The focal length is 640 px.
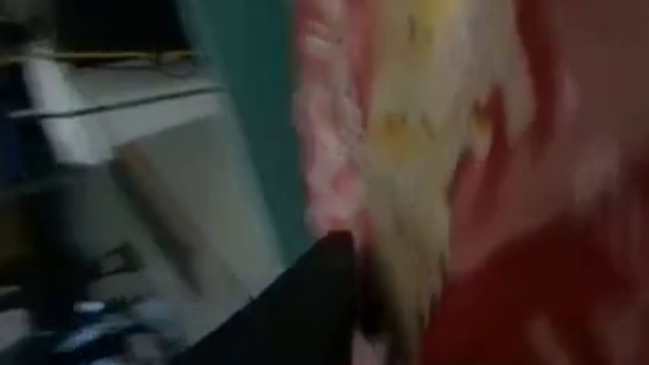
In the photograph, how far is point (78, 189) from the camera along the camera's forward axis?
15.465ft

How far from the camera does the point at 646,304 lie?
72mm

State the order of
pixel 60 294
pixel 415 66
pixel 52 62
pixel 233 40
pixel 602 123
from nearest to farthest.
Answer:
pixel 602 123 → pixel 415 66 → pixel 233 40 → pixel 52 62 → pixel 60 294

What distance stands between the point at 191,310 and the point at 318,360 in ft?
11.559

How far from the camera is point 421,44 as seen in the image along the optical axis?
3.86 inches

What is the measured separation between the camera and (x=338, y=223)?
0.116 m

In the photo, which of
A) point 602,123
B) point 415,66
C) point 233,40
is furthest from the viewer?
point 233,40

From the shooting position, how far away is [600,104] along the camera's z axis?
0.260ft

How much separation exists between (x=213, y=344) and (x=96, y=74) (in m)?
2.170

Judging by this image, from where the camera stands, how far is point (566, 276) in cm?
7.7

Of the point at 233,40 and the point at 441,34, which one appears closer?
the point at 441,34

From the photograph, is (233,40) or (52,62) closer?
(233,40)

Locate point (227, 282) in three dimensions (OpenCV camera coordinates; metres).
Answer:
(-0.430, 0.446, 2.939)

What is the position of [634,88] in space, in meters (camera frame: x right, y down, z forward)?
(0.039, -0.012, 0.078)

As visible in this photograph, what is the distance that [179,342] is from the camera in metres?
3.779

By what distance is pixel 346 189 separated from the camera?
0.113 m

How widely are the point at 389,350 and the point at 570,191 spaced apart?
3.5cm

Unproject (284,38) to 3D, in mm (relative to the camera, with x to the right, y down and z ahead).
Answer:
(-12, -44, 195)

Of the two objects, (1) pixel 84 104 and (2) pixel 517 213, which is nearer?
(2) pixel 517 213

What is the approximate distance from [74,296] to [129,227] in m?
0.788

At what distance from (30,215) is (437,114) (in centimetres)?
500.2

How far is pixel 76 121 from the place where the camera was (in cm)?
212.3

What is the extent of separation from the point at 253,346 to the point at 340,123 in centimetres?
5.6
